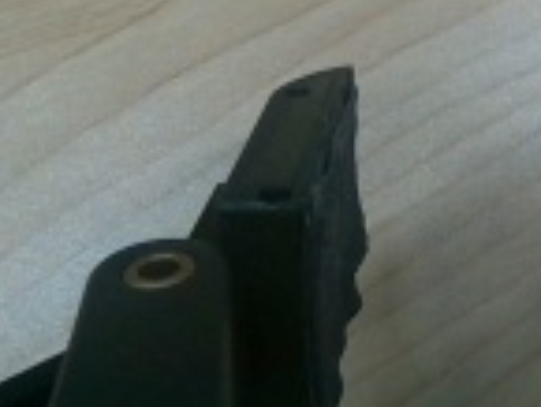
Q1. Can you tell how far the surface at (453, 285) is from the camera (centimetres)? Leave out the unit.
A1. 11.6

Q2. Compared to the surface at (248, 322), how much farther from the lens is the surface at (225, 24) (centimetres)? Leave out the unit.
A2. 5.9

Q3. Tell me how far it is between the surface at (453, 203) and the surface at (225, 24). I need it in centimetres. Leave out the unit.
A3. 4.9

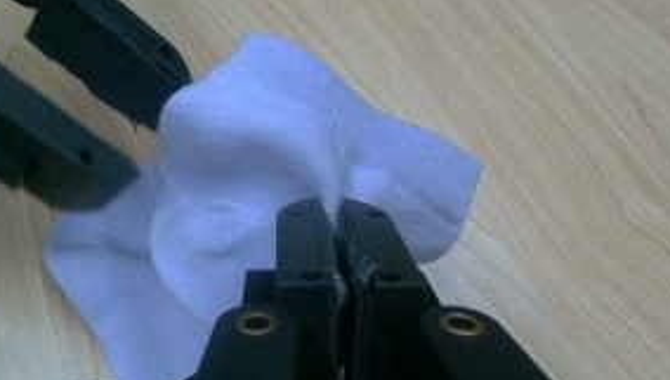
Q4. Can you tell how far the sock at (274, 175) is from the camera (centimetres)? Leave out the unit.
A4. 10.0

Q5. Compared to the surface at (310, 274), how much farther from the lens is the surface at (55, 154) (centimetres)? Leave out the unit.
A5. 2.3

Q6. Tell me how far it is between the sock at (274, 175) and the surface at (55, 154). I need it in centimetres. Leave out the unit.
A6. 4.6

